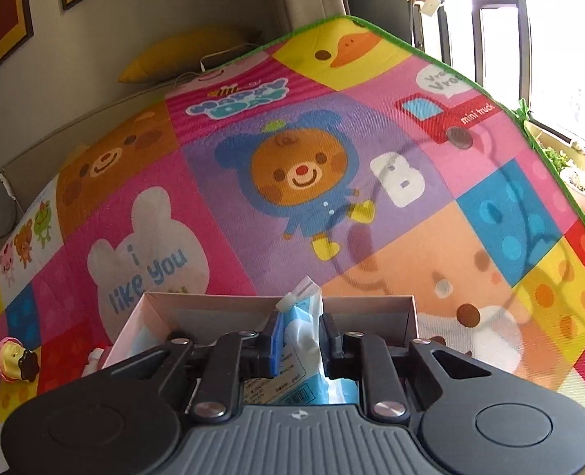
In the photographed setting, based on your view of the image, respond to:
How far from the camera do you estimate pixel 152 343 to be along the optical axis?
0.717 feet

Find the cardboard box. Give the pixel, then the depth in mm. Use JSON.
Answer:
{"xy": [373, 313], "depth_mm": 181}

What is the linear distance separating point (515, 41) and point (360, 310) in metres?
2.696

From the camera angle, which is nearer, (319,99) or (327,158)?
(327,158)

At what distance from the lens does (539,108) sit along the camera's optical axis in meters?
1.630

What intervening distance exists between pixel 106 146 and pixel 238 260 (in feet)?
0.873

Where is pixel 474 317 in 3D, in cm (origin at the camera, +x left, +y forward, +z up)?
(-15.5, 22.1, -6.7)

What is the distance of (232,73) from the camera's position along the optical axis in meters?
0.467

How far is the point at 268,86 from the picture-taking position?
39.9 centimetres

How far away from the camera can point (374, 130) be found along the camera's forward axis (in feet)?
0.897

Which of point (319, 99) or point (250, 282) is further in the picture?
point (319, 99)

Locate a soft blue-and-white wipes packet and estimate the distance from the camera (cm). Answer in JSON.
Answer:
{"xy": [301, 340], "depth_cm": 11.9}

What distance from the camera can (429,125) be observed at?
27.1cm

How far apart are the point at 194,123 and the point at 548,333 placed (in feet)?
1.420

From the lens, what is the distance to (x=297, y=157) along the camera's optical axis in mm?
272

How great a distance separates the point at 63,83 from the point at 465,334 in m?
1.516

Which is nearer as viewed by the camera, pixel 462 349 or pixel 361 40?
pixel 462 349

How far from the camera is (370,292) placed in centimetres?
24.9

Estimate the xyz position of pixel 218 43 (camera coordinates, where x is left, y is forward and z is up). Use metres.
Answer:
(0.207, 0.704, 0.537)
